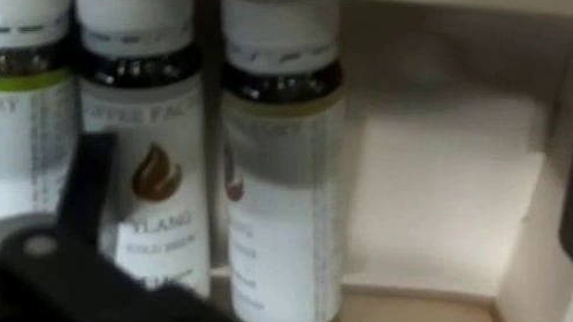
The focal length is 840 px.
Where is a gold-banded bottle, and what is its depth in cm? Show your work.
Location: (285, 209)
Opposite edges: (220, 167), (342, 167)
Size in pixels = 342 - 220 = 122 px
Actual size: about 2.4 cm
Distance = focal length * actual size / size in pixels = 840 * 2.4 / 122 = 16.5 cm
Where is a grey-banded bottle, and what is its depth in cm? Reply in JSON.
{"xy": [154, 152], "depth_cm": 16.1}
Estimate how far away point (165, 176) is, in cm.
16.3
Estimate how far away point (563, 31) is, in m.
0.169
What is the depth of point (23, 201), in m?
0.166
